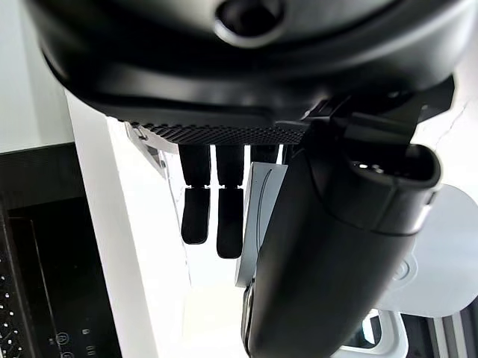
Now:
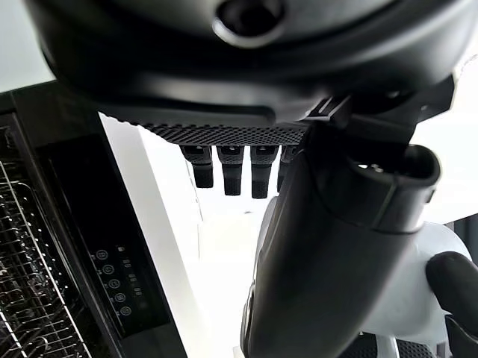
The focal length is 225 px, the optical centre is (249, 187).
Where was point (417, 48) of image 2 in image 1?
on the gripper
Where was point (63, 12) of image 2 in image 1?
on the gripper
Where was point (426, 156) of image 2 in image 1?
on the gripper
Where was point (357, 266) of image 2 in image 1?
on the gripper
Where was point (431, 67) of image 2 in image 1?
on the gripper
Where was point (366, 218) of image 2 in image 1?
on the gripper
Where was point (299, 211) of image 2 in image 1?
on the gripper
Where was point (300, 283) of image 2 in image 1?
on the gripper
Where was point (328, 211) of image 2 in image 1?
on the gripper
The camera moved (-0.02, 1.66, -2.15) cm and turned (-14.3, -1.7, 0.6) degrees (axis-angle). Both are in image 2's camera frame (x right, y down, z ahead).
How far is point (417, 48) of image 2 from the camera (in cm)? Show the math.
In image 1: it moves with the camera, so can't triangulate
Estimated depth ≈ 4.5 cm
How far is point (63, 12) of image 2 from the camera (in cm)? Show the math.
In image 1: it moves with the camera, so can't triangulate
Estimated depth ≈ 4.0 cm
